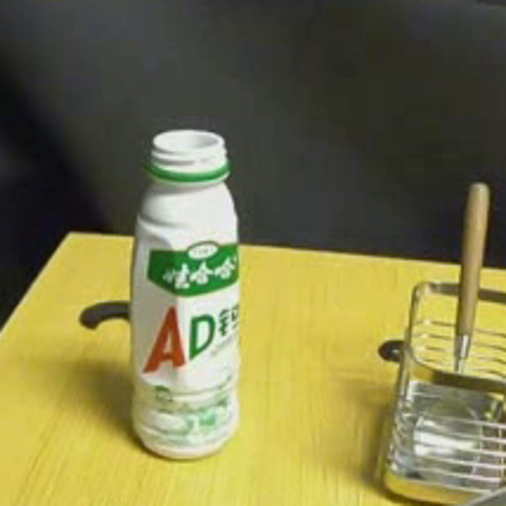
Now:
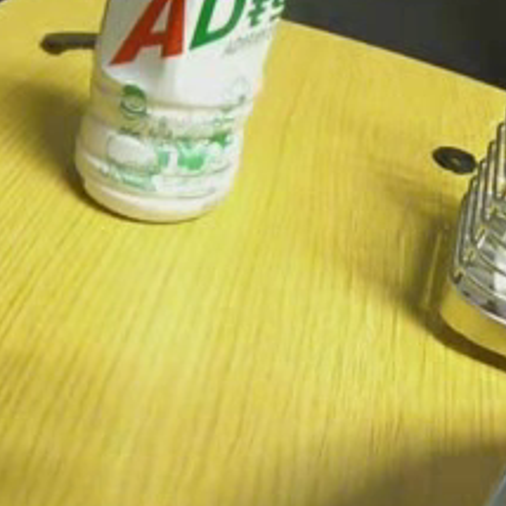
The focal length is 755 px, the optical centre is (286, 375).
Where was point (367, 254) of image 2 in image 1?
[335, 449]
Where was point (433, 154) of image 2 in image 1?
[378, 350]
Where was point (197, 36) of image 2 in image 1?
[192, 351]
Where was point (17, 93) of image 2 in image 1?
[78, 370]
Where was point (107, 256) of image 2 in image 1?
[169, 488]
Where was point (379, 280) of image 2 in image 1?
[344, 466]
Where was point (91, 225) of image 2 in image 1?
[154, 469]
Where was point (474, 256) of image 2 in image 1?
[399, 445]
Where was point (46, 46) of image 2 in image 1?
[85, 321]
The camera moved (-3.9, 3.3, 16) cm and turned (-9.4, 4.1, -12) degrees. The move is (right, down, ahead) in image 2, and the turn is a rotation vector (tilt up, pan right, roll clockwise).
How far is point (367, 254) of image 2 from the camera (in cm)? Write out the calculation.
Match in image 1: (335, 449)
Lens distortion: too large to triangulate
Depth by eye ≈ 30.6 cm
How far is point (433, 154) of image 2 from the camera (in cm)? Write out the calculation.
Match in image 1: (378, 350)
Lens distortion: too large to triangulate
Depth by eye ≈ 39.9 cm
